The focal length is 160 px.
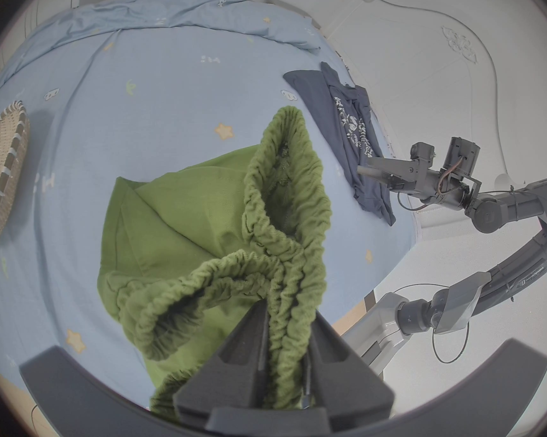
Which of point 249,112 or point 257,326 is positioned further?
point 249,112

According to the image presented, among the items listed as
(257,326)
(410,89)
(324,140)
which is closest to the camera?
(257,326)

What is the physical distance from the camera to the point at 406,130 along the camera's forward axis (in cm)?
54.7

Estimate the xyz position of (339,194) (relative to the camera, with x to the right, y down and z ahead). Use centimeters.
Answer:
(16.0, -5.9, 38.1)

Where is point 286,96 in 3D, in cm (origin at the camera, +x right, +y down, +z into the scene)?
(3.2, -32.9, 37.8)

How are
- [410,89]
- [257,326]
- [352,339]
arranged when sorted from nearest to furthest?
[257,326]
[352,339]
[410,89]

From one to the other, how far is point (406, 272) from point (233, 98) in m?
1.000

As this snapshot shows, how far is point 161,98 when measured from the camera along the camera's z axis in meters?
0.235

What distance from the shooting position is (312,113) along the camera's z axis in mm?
401

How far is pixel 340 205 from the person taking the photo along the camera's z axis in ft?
1.232

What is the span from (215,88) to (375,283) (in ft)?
2.026

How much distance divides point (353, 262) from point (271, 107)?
41.8 centimetres

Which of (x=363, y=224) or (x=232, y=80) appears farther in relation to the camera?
(x=363, y=224)

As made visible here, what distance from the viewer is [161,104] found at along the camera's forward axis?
0.234 meters

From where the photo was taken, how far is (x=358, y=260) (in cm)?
36.7

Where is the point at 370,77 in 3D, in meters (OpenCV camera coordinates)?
(0.495, -0.740, 0.608)

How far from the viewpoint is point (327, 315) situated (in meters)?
0.299

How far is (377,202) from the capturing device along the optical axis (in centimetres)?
41.7

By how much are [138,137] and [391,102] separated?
3.108 ft

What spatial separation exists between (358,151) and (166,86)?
0.536 meters

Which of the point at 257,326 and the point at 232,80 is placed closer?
the point at 257,326

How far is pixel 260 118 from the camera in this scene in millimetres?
324

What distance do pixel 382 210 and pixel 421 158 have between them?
252 millimetres
